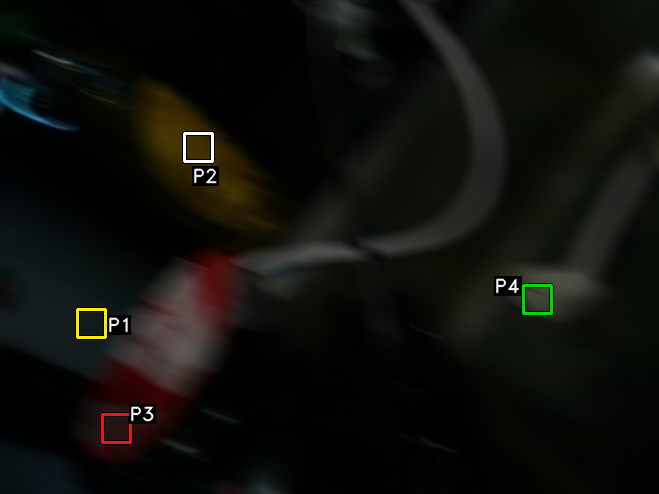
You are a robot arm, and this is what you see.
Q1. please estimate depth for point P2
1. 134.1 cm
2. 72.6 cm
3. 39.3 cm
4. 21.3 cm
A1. 3. 39.3 cm

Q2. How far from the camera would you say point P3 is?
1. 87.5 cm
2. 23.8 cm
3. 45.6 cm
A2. 2. 23.8 cm

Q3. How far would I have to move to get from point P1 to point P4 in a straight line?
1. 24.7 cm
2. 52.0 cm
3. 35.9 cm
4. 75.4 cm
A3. 3. 35.9 cm

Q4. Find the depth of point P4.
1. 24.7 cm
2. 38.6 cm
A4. 2. 38.6 cm

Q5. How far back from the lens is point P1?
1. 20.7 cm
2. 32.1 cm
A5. 2. 32.1 cm

